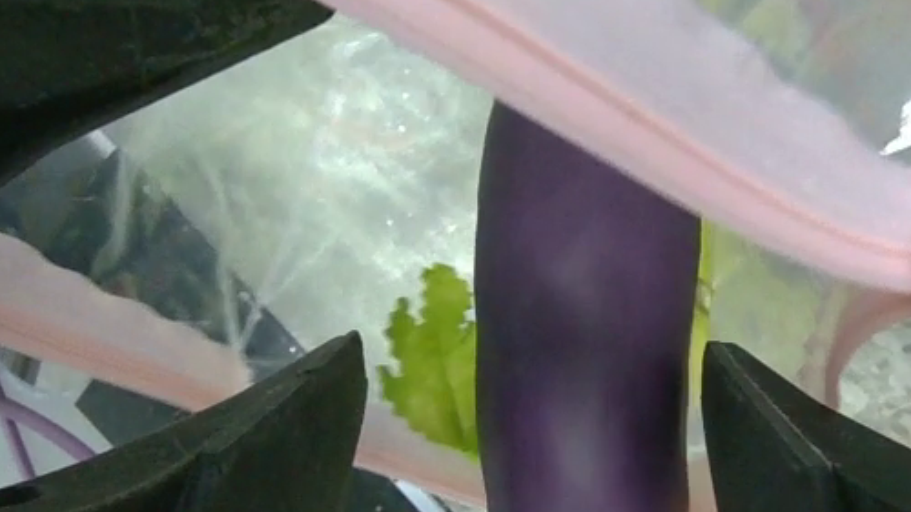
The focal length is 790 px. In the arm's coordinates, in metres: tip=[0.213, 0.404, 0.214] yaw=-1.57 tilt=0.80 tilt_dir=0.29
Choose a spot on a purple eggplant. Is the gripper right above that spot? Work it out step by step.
Purple eggplant: at (585, 241)
Where the gripper would land: (534, 356)
Offset right in the picture ≈ 0.011 m
Offset up in the picture ≈ 0.023 m
Picture right, in the arm's axes = (cos(yaw), sin(yaw)) = (cos(-1.57), sin(-1.57)) = (0.001, -1.000)
Picture up, in the arm's axes = (-sin(yaw), cos(yaw)) = (1.000, 0.001)
Move = offset right × picture right + offset up × picture up = 0.011 × (0.001, -1.000) + 0.023 × (1.000, 0.001) = (0.023, -0.011) m
Goal = tip + move = (0.213, 0.404) + (0.023, -0.011) = (0.236, 0.393) m
Length of the move = √(0.023² + (-0.011)²) = 0.025 m
Lined up (within 0.02 m)? 0.025 ≥ 0.02, so no
